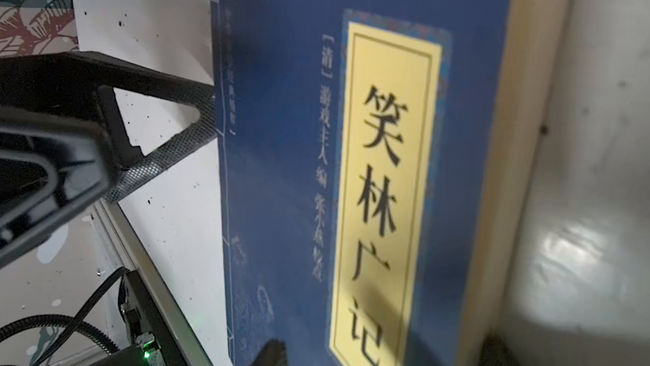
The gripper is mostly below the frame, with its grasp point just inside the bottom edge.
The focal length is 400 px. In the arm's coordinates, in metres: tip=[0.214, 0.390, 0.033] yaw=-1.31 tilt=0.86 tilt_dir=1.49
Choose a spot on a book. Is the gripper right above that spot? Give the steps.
Book: at (384, 49)
Spot straight below the gripper: (398, 346)
Gap right in the picture: about -0.004 m
Gap up in the picture: about 0.066 m
Picture right, in the arm's axes = (cos(yaw), sin(yaw)) = (cos(-1.31), sin(-1.31)) = (0.258, -0.966)
Picture up, in the arm's axes = (-sin(yaw), cos(yaw)) = (0.966, 0.258)
Move = gap right * picture right + gap up * picture up = -0.004 * (0.258, -0.966) + 0.066 * (0.966, 0.258) = (0.063, 0.021) m
Goal = tip + move = (0.214, 0.390) + (0.063, 0.021) = (0.277, 0.411) m
Distance to move = sqrt(0.063^2 + 0.021^2) = 0.066 m
Lined up (within 0.02 m)? 0.066 >= 0.02, so no
